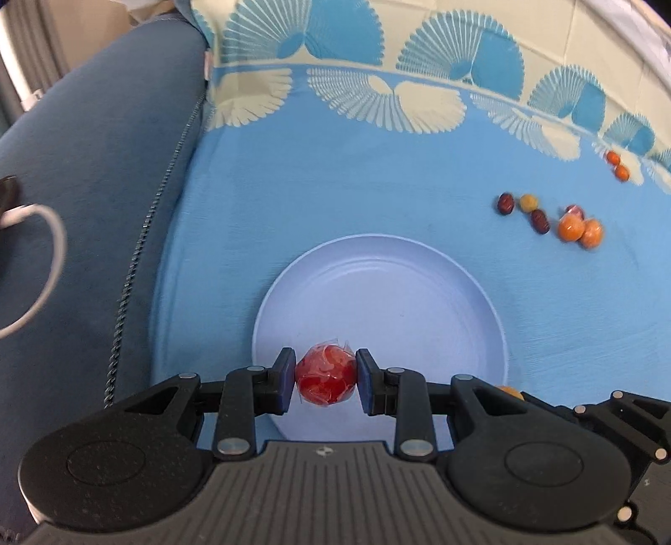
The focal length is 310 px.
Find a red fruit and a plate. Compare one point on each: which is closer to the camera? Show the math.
Red fruit: at (327, 371), depth ≈ 13.2 cm
Plate: at (394, 297), depth ≈ 26.0 cm
Comparison: 13.2 < 26.0
Closer to the camera: red fruit
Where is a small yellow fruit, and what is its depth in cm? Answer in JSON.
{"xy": [527, 201], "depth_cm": 33.0}
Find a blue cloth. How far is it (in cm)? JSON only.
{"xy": [94, 152], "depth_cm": 17.9}
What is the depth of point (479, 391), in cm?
8.6
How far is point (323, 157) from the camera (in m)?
0.362
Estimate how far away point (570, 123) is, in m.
0.491
